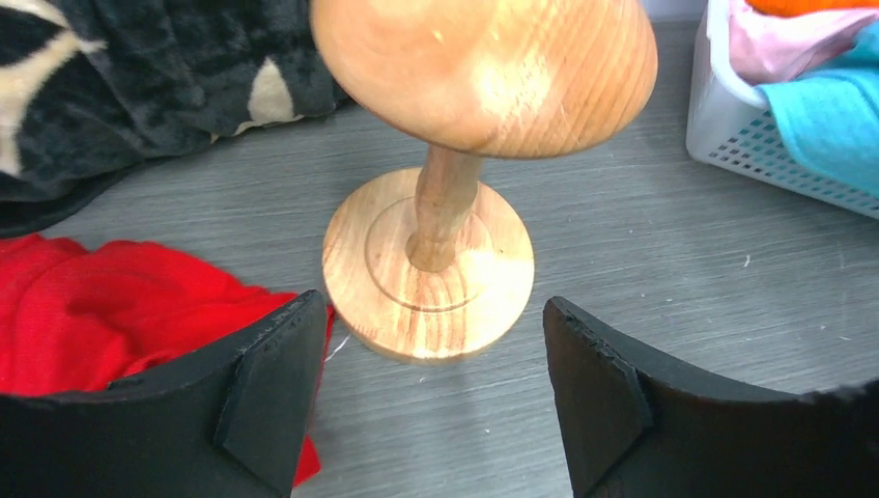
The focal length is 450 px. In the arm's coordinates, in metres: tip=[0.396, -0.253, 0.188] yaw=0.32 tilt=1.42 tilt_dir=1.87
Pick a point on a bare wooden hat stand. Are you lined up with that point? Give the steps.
Bare wooden hat stand: pixel (487, 62)
Where the gripper would land if lowered vertically: (405, 410)
Offset right in the image: about 0.009 m
Offset up in the image: about 0.046 m
Image right, in the arm's axes = (cos(yaw), sin(yaw)) = (cos(0.32), sin(0.32)) = (0.949, 0.315)
Image up, in the arm's axes = (-sin(yaw), cos(yaw)) = (-0.315, 0.949)
Move = offset right * image right + offset up * image up = 0.009 * (0.949, 0.315) + 0.046 * (-0.315, 0.949) = (-0.006, 0.046) m
Target = tip + move = (0.396, -0.253) + (-0.006, 0.046) = (0.390, -0.207) m
Length of the move = sqrt((-0.006)^2 + 0.046^2) = 0.046 m
Lined up (within 0.02 m)? 0.046 >= 0.02, so no
